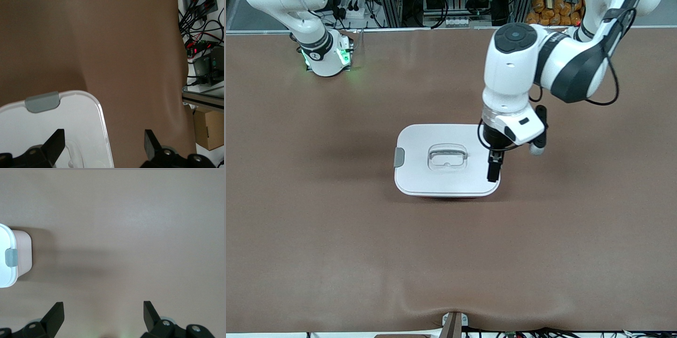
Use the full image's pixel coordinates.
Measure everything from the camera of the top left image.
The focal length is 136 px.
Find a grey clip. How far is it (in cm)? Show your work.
Position in the image: (42, 101)
Endpoints: (25, 106), (59, 99)
Apparent size = sqrt((59 - 25)^2 + (106 - 99)^2) = 35 px
Physical size ≈ 6.6 cm
Distance = focal length * physical size / apparent size = 136 * 6.6 / 35 = 25.6 cm
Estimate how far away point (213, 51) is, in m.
0.499
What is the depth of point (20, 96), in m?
0.402
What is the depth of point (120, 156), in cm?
50.5
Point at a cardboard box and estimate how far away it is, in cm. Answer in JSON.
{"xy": [206, 130], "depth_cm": 53.9}
